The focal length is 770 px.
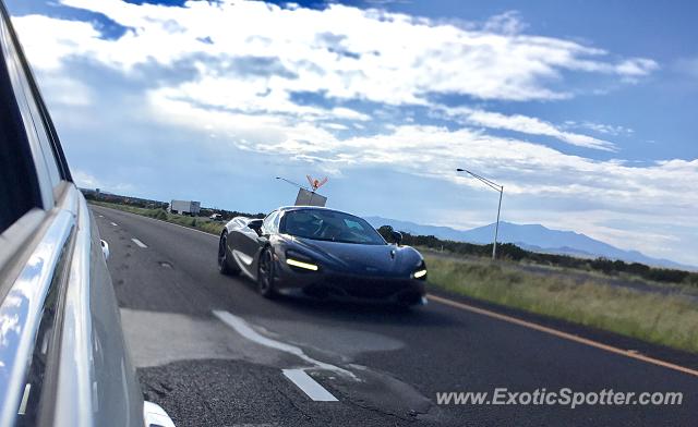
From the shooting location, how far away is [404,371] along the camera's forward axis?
19.4 ft

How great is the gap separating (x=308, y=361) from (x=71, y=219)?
3882 millimetres

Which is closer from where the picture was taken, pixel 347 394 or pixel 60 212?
pixel 60 212

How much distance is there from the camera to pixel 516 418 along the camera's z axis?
15.7 ft

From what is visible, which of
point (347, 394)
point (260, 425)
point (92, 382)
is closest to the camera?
point (92, 382)

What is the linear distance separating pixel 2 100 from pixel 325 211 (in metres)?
8.66

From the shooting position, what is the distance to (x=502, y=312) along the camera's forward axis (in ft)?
33.8

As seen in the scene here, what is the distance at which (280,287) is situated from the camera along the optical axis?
9086mm

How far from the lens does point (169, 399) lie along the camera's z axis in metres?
4.62

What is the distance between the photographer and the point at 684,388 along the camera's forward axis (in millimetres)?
6109

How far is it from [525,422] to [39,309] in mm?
4054

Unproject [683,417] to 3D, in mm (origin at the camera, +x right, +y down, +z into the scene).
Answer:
(2229, 1363, 5105)

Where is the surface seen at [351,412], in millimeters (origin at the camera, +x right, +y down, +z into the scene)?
(17, 1213, 4668)

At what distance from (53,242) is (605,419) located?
414 centimetres

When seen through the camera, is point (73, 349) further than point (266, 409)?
No

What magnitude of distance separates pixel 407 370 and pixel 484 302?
5869mm

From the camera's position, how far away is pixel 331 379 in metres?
5.52

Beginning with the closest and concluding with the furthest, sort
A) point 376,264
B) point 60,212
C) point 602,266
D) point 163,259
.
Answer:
point 60,212 < point 376,264 < point 163,259 < point 602,266

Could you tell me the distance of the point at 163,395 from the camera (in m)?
4.69

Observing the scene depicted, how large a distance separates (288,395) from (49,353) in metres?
3.96

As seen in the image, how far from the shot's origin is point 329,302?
31.8ft

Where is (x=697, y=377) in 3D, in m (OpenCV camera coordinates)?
(3.03, 1.43, 6.67)
